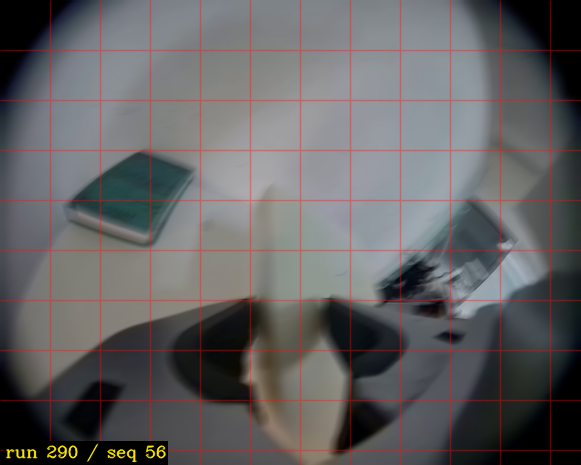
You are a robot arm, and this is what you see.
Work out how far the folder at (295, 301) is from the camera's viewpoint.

As far as I can tell, the folder at (295, 301) is 0.094 metres from the camera.

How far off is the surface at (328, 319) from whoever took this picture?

The surface at (328, 319) is at a depth of 0.088 metres.

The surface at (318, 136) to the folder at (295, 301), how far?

Measured in 3D, the distance from the surface at (318, 136) to the folder at (295, 301) is 0.420 metres.

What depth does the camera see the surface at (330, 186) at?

The distance from the camera to the surface at (330, 186) is 0.480 metres.

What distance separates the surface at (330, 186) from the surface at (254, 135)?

distance from the surface at (330, 186) to the surface at (254, 135) is roughly 0.309 metres

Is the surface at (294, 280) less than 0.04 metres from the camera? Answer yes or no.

No.

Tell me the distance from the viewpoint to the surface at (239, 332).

Measured from the camera, the surface at (239, 332) is 0.068 metres away.

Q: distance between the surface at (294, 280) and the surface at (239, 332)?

The Euclidean distance from the surface at (294, 280) to the surface at (239, 332) measures 0.053 metres.

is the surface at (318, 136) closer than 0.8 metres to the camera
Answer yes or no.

Yes.

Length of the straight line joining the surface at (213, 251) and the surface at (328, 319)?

Straight-line distance, the surface at (213, 251) to the surface at (328, 319): 0.235 metres.

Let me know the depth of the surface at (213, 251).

The depth of the surface at (213, 251) is 0.243 metres.

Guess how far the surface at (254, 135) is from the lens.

The z-distance from the camera to the surface at (254, 135) is 0.306 metres.

